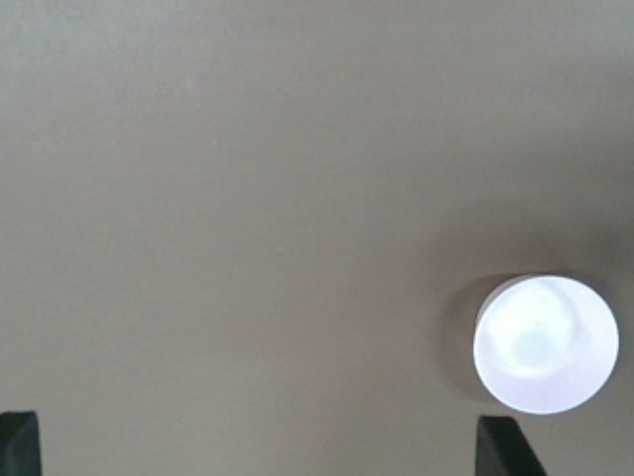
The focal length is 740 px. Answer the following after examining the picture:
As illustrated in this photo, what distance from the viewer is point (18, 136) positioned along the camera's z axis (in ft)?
2.006

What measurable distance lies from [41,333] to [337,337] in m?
0.259

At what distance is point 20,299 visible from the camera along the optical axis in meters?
0.644

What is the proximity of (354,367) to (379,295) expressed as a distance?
0.227 feet

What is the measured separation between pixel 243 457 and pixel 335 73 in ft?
1.148

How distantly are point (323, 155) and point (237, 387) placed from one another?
218 mm

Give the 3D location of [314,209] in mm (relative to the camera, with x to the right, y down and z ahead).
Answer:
(-3, -25, 627)

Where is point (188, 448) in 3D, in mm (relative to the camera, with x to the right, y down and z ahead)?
(-116, 187, 677)

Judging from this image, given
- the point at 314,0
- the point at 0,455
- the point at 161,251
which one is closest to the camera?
the point at 0,455

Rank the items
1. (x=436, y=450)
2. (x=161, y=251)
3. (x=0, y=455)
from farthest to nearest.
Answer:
1. (x=436, y=450)
2. (x=161, y=251)
3. (x=0, y=455)

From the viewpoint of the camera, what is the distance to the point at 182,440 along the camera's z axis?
0.675 metres

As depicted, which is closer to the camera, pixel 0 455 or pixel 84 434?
pixel 0 455

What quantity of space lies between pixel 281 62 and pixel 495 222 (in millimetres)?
225

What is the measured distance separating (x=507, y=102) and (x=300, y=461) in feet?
1.191

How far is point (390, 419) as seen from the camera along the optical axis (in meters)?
0.671

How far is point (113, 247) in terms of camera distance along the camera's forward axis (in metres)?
0.634

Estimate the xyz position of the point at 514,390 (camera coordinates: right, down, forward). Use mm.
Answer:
(168, 129, 644)

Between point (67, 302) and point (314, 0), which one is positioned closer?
point (314, 0)

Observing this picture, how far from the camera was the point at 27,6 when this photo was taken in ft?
1.924

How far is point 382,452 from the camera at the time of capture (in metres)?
0.678

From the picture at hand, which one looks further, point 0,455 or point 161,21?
point 161,21

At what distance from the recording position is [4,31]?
0.591 m

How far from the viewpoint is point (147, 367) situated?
0.659m
